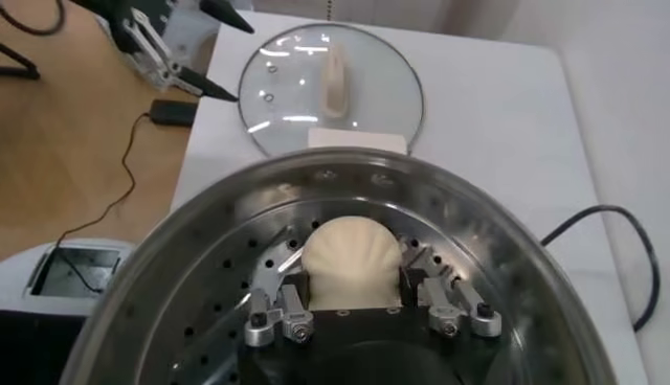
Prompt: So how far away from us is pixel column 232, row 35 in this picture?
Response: Relative to the camera, pixel column 232, row 35 sits at a depth of 21.6 inches.

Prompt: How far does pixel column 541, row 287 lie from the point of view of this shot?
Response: Pixel column 541, row 287 lies at roughly 8.5 inches from the camera.

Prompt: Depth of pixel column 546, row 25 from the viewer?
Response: In camera coordinates, pixel column 546, row 25 has a depth of 25.4 inches.

